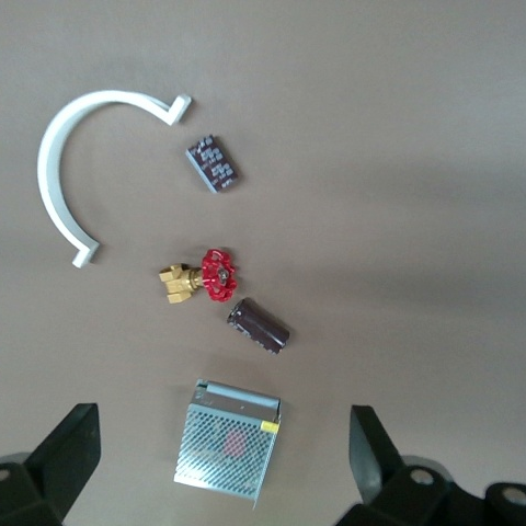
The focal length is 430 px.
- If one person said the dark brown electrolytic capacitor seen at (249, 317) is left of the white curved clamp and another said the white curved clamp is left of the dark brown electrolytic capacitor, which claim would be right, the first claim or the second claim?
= the second claim
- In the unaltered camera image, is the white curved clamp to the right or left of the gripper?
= left
